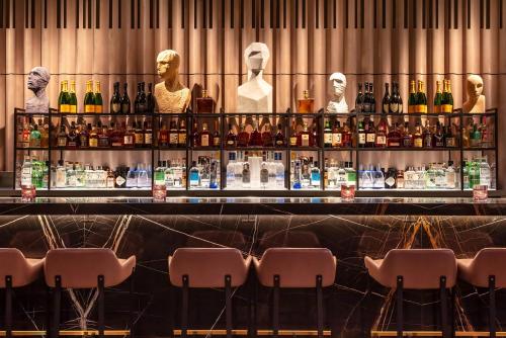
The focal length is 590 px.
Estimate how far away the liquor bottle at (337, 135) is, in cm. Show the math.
Edges: (337, 120), (337, 147)
True span ≈ 26.7 cm
Span in pixels = 147 − 120 = 27 px
Depth = focal length × true span / span in pixels = 590 × 26.7 / 27 = 583.4 cm
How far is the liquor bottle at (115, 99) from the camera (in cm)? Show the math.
Edges: (115, 81), (115, 113)
True span ≈ 33.4 cm
Span in pixels = 113 − 81 = 32 px
Depth = focal length × true span / span in pixels = 590 × 33.4 / 32 = 615.8 cm
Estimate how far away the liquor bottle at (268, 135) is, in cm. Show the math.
Edges: (267, 123), (268, 146)
True span ≈ 23.1 cm
Span in pixels = √((268 − 267)² + (146 − 123)²) = 23 px
Depth = focal length × true span / span in pixels = 590 × 23.1 / 23 = 592.6 cm
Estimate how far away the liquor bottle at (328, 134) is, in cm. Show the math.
Edges: (327, 119), (327, 147)
True span ≈ 27.8 cm
Span in pixels = 147 − 119 = 28 px
Depth = focal length × true span / span in pixels = 590 × 27.8 / 28 = 585.8 cm
